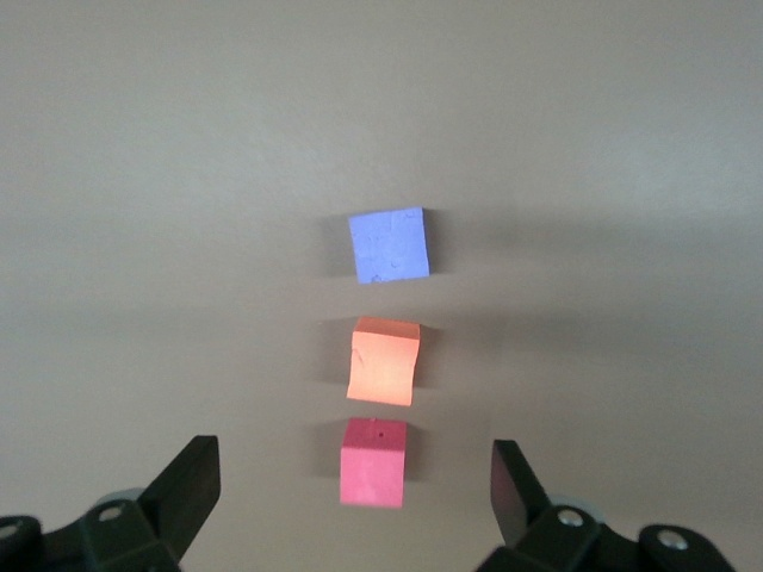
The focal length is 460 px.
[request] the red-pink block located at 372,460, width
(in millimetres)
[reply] Just about 60 mm.
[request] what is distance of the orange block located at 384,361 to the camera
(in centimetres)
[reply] 41.0 cm from the camera.
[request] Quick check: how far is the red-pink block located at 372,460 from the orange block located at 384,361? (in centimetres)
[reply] Just about 9.9 cm.
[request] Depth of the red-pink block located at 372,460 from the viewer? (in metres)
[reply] Close to 0.431 m.
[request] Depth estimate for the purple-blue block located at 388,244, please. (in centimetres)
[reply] 38.9 cm.
